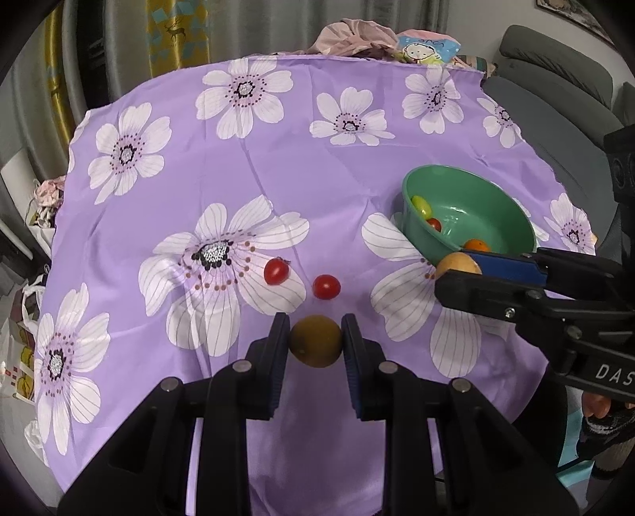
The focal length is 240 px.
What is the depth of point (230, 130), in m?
0.492
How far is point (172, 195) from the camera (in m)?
0.386
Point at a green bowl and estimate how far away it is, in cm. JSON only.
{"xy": [468, 205], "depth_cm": 34.7}
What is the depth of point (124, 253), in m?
0.289
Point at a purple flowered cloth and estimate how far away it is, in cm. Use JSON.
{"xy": [219, 169], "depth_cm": 43.3}
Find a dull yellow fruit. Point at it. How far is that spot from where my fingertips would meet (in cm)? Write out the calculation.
Where the fingertips would meet: pixel (318, 322), depth ≈ 13.1 cm
Dull yellow fruit: pixel (316, 335), depth ≈ 10.3 cm
Ahead = object depth - fingertip depth = 10.3 - 13.1 = -2.8 cm
Right of the fingertips ≈ -0.1 cm
Down from the fingertips ≈ -0.1 cm
Straight-line distance = sqrt(ahead^2 + right^2 + down^2) = sqrt((-2.8)^2 + (-0.1)^2 + (-0.1)^2) = 2.8 cm
